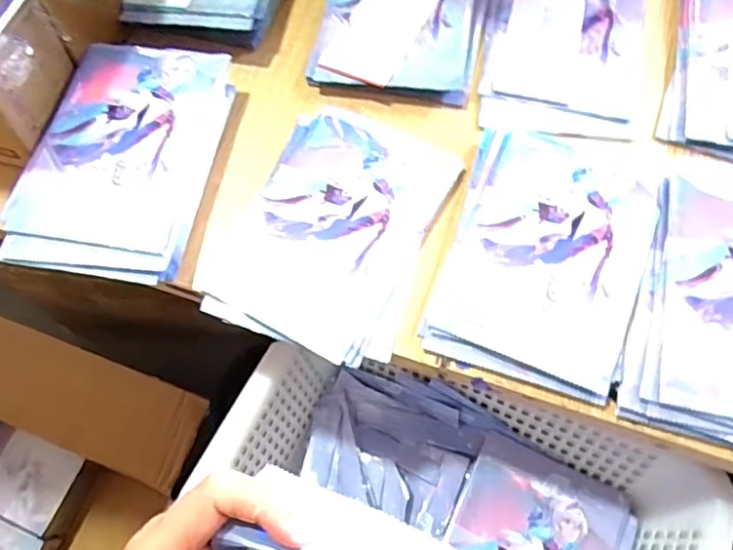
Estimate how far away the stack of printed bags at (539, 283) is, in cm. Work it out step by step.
Edge pixels: (584, 139), (510, 377)
Actual span: about 17.3 cm
Apparent span = sqrt((584 - 510)^2 + (377 - 139)^2) = 249 px
Focal length: about 600 px
Depth = focal length * actual span / apparent span = 600 * 17.3 / 249 = 41.7 cm
